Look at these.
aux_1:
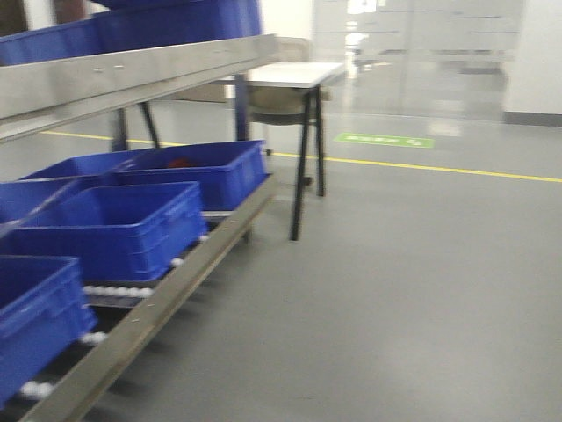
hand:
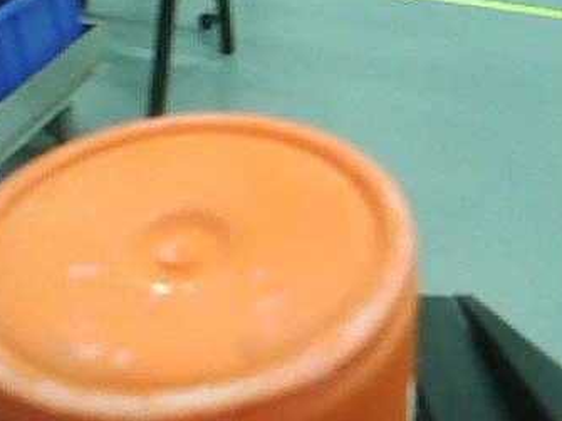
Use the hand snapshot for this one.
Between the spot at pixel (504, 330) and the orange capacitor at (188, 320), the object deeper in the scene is the spot at pixel (504, 330).
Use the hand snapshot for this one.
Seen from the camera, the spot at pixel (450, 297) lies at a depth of 11.7 centimetres.
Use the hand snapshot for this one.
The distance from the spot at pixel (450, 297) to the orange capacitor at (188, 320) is 5.1 centimetres.
